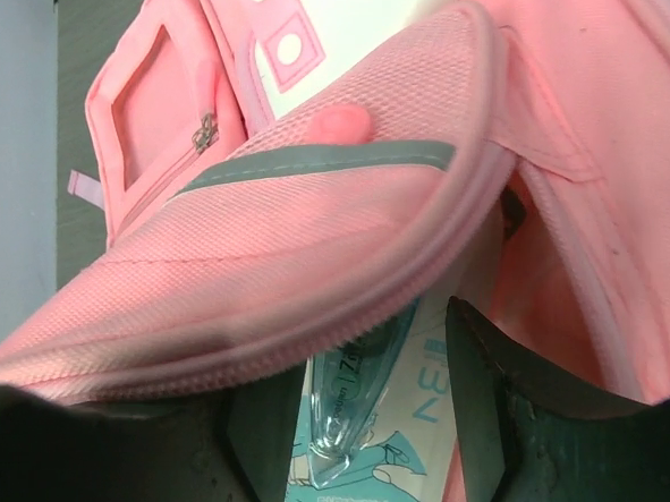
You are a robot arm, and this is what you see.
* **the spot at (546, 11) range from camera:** 14.0 centimetres
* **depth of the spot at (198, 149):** 23.8 centimetres
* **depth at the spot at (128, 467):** 5.4 centimetres
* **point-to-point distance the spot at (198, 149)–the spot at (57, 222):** 45.2 centimetres
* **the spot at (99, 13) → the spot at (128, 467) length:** 63.4 centimetres
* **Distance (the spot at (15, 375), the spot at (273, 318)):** 4.3 centimetres
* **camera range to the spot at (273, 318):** 8.0 centimetres
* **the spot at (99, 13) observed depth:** 56.8 centimetres
